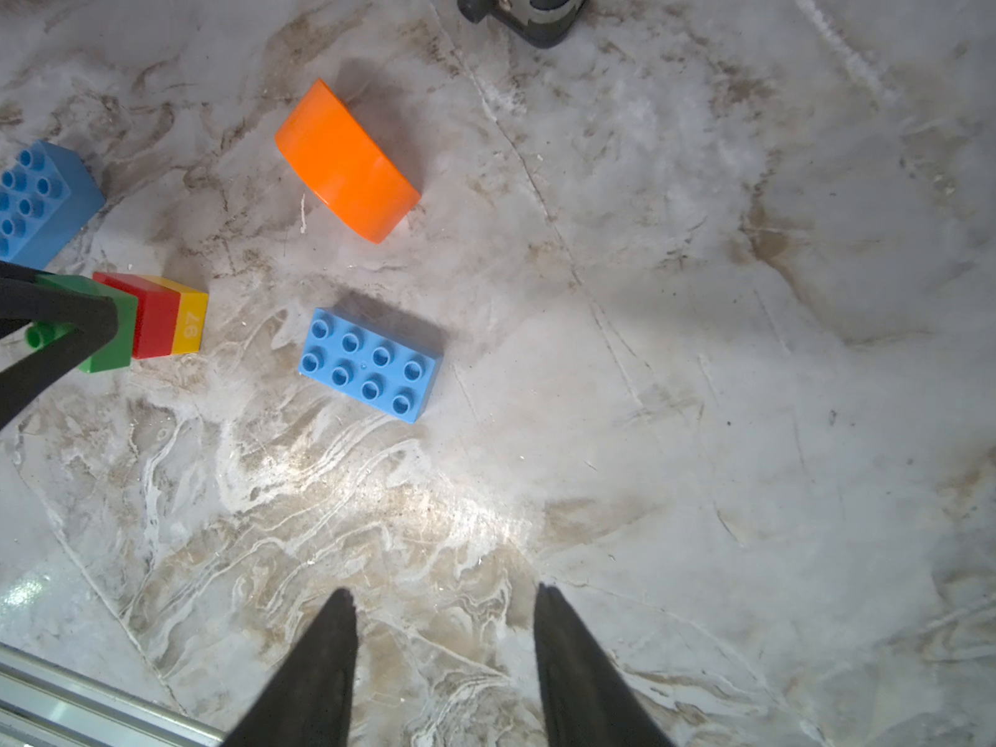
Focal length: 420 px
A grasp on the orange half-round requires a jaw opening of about 3 cm.
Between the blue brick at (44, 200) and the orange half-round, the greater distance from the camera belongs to the blue brick.
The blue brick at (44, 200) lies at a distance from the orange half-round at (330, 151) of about 17 cm.
